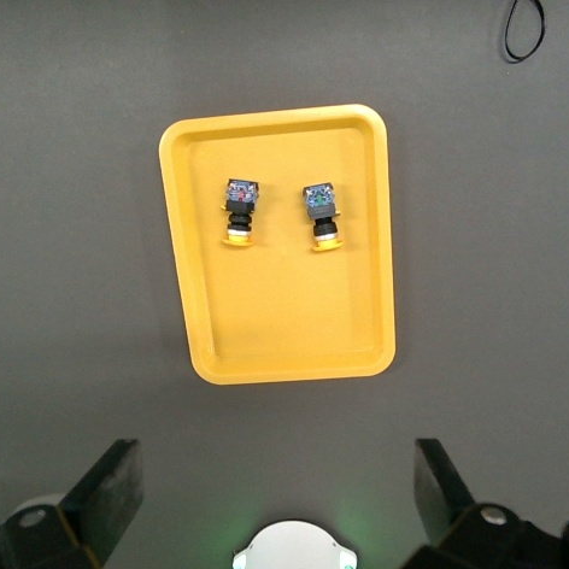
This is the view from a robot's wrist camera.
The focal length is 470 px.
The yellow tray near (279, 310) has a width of 10.4 in.
